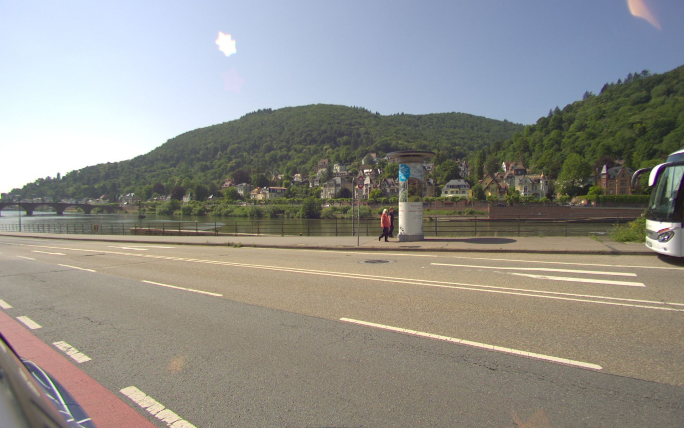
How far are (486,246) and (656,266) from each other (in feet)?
17.6

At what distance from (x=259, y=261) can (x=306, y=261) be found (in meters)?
1.70

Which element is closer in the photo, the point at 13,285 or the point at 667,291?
the point at 667,291

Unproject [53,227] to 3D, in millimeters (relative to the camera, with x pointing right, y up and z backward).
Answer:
(-32799, -1692, -41174)

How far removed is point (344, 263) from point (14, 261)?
1274 cm

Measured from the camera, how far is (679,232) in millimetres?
9830

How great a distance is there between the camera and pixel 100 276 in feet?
31.0

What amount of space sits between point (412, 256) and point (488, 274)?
4.40 m

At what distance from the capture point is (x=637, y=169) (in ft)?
39.9

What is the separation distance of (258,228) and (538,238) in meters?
16.6

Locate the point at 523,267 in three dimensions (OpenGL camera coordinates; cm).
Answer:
(519, -148, -987)

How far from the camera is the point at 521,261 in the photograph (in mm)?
11341

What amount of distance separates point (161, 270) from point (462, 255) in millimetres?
10168

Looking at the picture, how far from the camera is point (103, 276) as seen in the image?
9.47 m

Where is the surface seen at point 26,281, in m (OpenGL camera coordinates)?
(-7.73, -1.66, -8.86)

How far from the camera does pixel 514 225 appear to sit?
17751mm

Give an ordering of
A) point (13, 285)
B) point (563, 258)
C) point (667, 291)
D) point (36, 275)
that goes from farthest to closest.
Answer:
point (563, 258), point (36, 275), point (13, 285), point (667, 291)

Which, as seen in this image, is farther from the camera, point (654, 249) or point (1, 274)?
point (654, 249)

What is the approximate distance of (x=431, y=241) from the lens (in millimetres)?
16714

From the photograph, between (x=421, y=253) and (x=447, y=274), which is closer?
(x=447, y=274)

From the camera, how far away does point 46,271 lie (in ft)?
34.7

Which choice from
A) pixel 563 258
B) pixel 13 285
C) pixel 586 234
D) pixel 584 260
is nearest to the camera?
pixel 13 285

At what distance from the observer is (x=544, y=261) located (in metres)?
11.2
